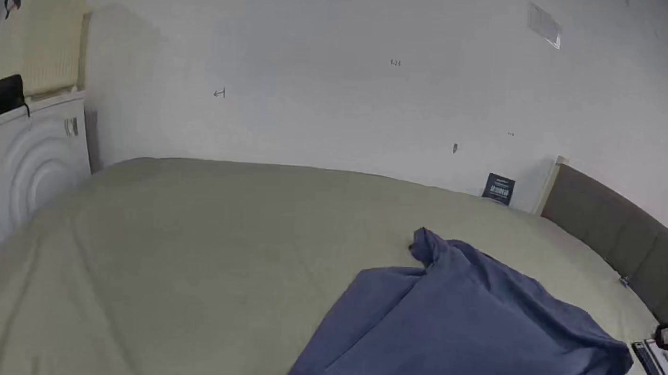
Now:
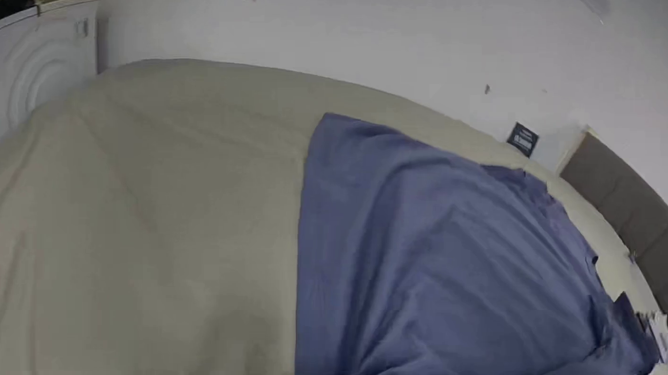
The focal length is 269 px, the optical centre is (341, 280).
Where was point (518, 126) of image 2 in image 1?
[492, 176]
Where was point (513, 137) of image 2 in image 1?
[489, 189]
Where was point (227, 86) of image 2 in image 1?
[201, 196]
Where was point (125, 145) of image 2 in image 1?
[110, 276]
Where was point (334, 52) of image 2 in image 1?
[303, 140]
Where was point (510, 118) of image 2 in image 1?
[483, 171]
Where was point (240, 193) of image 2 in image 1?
[201, 333]
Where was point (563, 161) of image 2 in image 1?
[542, 198]
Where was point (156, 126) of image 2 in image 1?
[135, 254]
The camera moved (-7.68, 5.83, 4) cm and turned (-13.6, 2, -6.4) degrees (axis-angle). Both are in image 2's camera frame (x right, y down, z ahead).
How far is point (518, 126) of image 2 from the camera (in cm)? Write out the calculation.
Match in image 1: (492, 176)
Lens distortion: too large to triangulate
Depth by eye ≈ 94.1 cm
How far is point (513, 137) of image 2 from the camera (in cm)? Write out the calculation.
Match in image 1: (489, 189)
Lens distortion: too large to triangulate
Depth by eye ≈ 98.9 cm
